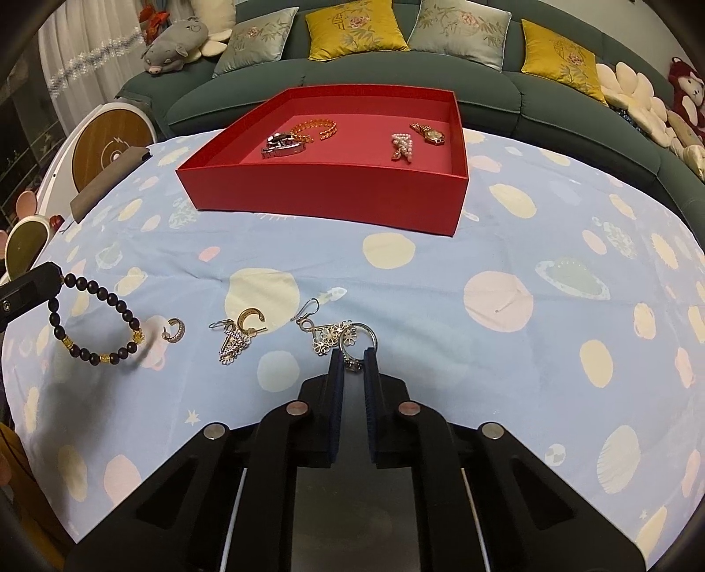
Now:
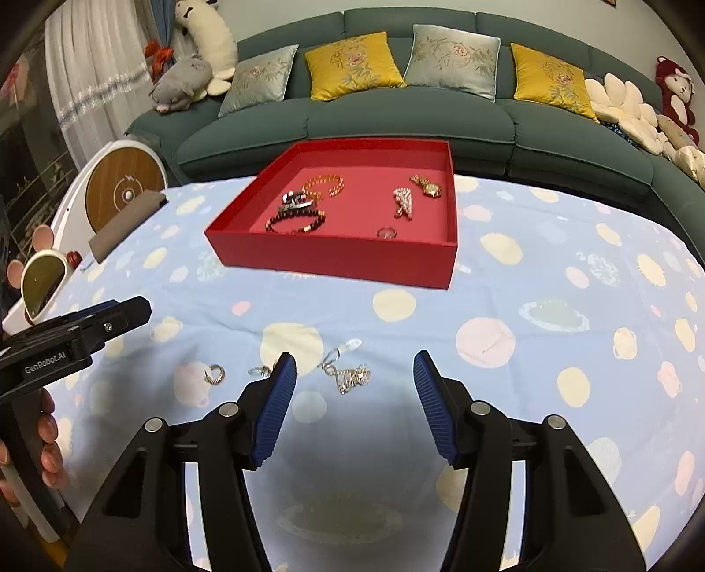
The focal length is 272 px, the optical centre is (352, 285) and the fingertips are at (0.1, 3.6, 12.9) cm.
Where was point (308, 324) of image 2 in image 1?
[283, 270]
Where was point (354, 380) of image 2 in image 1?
[335, 338]
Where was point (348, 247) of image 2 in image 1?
[336, 176]
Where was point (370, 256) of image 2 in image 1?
[362, 190]
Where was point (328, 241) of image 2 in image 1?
[313, 169]
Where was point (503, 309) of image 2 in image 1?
[518, 264]
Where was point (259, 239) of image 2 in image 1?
[233, 173]
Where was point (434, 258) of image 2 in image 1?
[438, 194]
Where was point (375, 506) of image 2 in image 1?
[357, 505]
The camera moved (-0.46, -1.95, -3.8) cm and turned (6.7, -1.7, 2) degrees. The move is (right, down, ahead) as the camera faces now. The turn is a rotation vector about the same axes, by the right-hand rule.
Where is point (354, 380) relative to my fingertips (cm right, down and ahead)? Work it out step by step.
Same point in image 1: (335, 338)
Lens distortion: small
Corrected for the turn = (335, 338) rotated by (-6.7, 1.7, -2) degrees = (345, 372)
Shift in x = 345 - 354 = -9 px, too small to triangulate
Depth ~ 17.8 cm
Right of the camera ~ 0.2 cm
Down from the camera ~ 6.5 cm
Offset = (right, down, depth) - fingertips = (0.2, 6.5, 17.8) - (0.1, 3.6, 12.9) = (0.1, 2.9, 4.9) cm
Would closing now pinch that exact spot? no
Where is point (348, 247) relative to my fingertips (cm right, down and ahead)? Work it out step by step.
Same point in image 1: (336, 176)
Lens distortion: too large to triangulate
Depth ~ 21.0 cm
Right of the camera = (x - centre x) * depth / focal length = (348 - 352) * 21.0 / 272 = -0.3 cm
Down from the camera = (y - centre y) * depth / focal length = (247 - 285) * 21.0 / 272 = -2.9 cm
Offset = (right, down, depth) - fingertips = (-0.3, -2.9, 21.0) - (0.1, 3.6, 12.9) = (-0.4, -6.5, 8.1) cm
Would closing now pinch that exact spot? no
